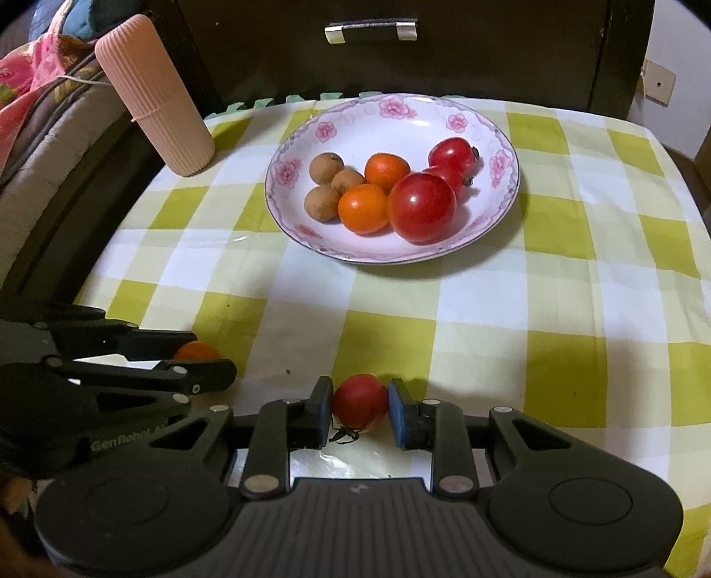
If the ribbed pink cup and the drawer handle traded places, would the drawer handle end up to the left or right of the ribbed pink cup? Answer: left
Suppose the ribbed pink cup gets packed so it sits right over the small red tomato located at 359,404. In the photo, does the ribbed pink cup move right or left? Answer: right
